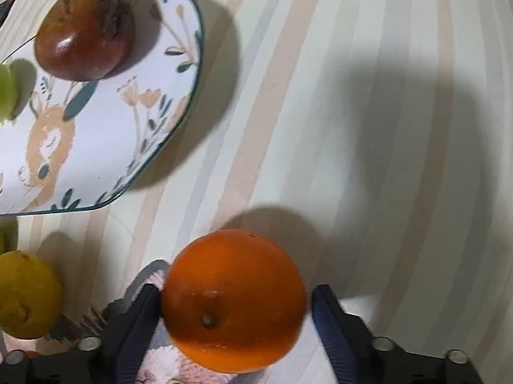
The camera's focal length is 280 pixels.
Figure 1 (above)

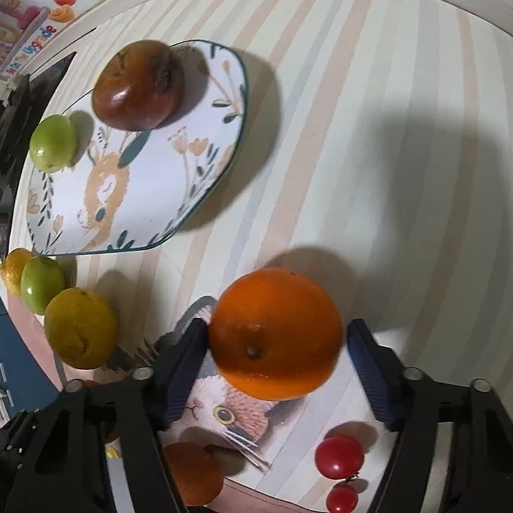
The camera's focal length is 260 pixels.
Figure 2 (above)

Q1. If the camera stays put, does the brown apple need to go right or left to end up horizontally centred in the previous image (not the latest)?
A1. Right

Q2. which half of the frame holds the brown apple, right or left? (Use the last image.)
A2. Left

